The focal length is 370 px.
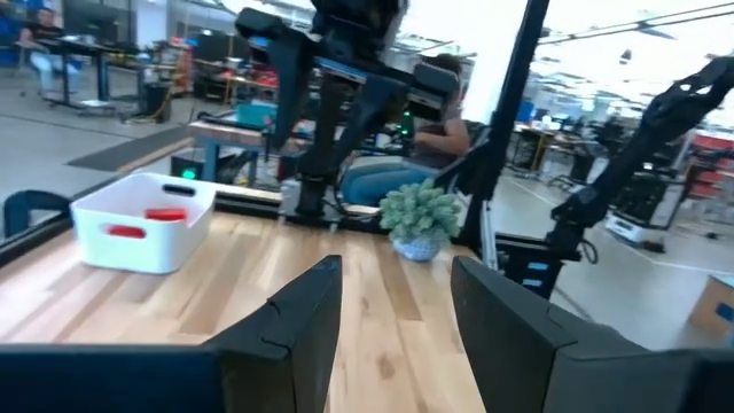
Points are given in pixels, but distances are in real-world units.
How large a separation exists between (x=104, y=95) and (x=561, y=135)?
5.84 meters

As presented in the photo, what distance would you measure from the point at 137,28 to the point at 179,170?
3198mm

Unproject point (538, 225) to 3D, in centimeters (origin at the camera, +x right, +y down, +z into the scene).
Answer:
(170.9, 15.6, 374.7)

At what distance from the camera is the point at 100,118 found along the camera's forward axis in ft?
15.73

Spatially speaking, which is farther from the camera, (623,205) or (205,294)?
(623,205)

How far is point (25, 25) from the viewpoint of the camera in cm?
396.0

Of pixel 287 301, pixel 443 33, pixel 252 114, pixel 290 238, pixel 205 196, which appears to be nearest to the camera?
pixel 287 301

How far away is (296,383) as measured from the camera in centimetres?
5.7

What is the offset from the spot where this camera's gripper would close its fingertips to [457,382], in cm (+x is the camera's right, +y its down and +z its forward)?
(9.0, 17.8, 31.2)

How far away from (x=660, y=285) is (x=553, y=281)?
340.7 cm

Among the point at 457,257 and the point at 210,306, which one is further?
the point at 210,306

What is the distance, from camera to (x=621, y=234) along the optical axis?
4555 millimetres

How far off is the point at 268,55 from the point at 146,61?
509.5 centimetres

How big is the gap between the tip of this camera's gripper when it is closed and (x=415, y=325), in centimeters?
43.3

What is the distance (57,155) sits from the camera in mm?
3293

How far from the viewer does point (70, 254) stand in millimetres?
512

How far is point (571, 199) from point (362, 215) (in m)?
0.51

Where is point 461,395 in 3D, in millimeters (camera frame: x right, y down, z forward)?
(101, 203, 406)

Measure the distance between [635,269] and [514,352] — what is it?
4500mm

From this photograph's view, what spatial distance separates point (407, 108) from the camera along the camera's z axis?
0.31 metres

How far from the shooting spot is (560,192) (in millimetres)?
4818

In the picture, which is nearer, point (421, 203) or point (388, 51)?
point (388, 51)

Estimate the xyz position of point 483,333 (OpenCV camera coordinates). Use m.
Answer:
(0.026, 0.028, 0.085)

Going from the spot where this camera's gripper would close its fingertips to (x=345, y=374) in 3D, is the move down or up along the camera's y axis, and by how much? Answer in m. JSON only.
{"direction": "down", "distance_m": 0.160}

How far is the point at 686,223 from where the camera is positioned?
16.191ft

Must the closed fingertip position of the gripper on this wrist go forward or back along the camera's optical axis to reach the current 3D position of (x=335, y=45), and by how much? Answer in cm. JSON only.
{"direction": "forward", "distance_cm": 17.9}

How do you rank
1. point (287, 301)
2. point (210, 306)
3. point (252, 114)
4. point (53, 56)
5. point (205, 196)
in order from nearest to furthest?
point (287, 301) → point (210, 306) → point (205, 196) → point (252, 114) → point (53, 56)
